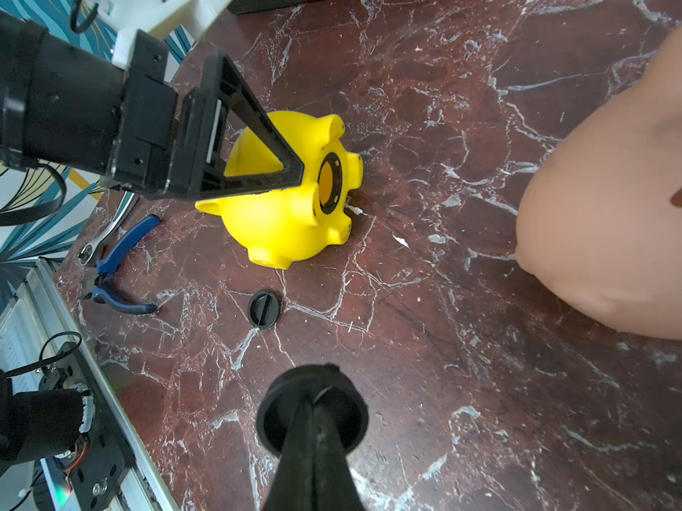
From where the camera is, is the spot at pixel (555,78) the more distant one compared to the black cap located at (277,420)? (yes/no)
=> Yes.
Am I right that the spot at pixel (294,401) is closer to the camera than the spot at pixel (244,266), or not? (yes/no)
=> Yes.
Tell me the depth offset from the spot at pixel (595,129) to the spot at pixel (402,116). Report lengths in meters. No need to be exact.
=> 0.14m.
Tell me the distance from the camera to the spot at pixel (560,201). Report lengths in meters. No need to be exact.
=> 0.14m.
